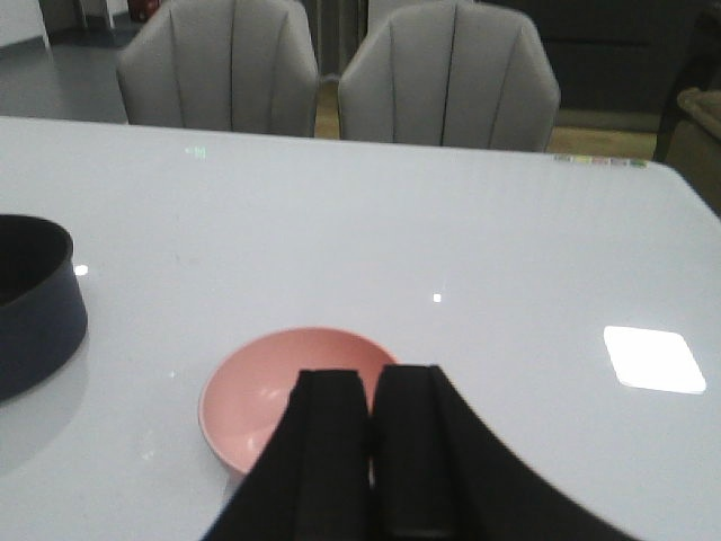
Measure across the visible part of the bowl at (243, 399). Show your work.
True size ≈ 13.2 cm
Edge pixels: (203, 431), (369, 341)
Size in pixels = √((369 - 203)² + (431 - 341)²) = 189 px
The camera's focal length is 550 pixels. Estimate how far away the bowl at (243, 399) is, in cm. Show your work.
Depth = focal length × true size / size in pixels = 550 × 13.2 / 189 = 38.4 cm
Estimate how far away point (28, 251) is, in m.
0.51
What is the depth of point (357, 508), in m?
0.07
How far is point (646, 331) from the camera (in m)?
0.51
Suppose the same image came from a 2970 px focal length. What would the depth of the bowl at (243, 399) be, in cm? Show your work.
Depth = focal length × true size / size in pixels = 2970 × 13.2 / 189 = 207.4 cm
